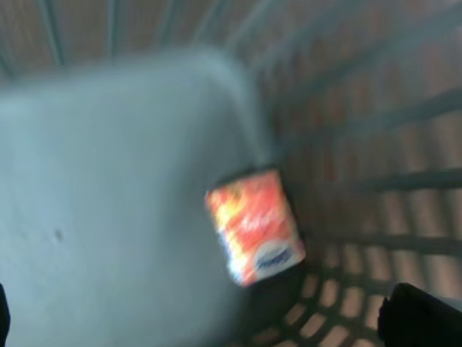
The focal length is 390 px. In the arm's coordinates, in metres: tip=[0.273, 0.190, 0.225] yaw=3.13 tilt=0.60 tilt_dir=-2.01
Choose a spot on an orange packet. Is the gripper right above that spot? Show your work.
Orange packet: at (255, 226)
Where the gripper would land: (115, 234)
Offset right in the picture ≈ 0.100 m
Offset up in the picture ≈ 0.007 m
Picture right, in the arm's axes = (cos(yaw), sin(yaw)) = (cos(3.13), sin(3.13)) = (-1.000, 0.012)
Picture up, in the arm's axes = (-sin(yaw), cos(yaw)) = (-0.012, -1.000)
Move = offset right * picture right + offset up * picture up = 0.100 * (-1.000, 0.012) + 0.007 * (-0.012, -1.000) = (-0.100, -0.006) m
New position = tip + move = (0.273, 0.190) + (-0.100, -0.006) = (0.173, 0.184) m
Distance to move = sqrt((-0.100)^2 + (-0.006)^2) = 0.100 m
Lined up (within 0.02 m)? 0.100 >= 0.02, so no
